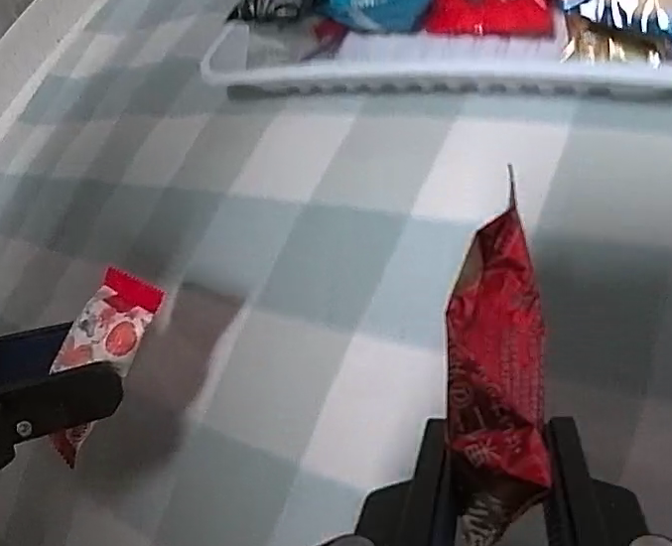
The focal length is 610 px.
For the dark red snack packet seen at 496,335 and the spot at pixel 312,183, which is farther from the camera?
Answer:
The spot at pixel 312,183
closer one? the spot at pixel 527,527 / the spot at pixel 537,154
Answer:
The spot at pixel 527,527
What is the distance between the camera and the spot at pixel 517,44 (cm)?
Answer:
26.3 cm
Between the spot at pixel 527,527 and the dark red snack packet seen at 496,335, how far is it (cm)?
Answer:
8.8 cm
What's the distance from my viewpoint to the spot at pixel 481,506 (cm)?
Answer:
10.1 cm
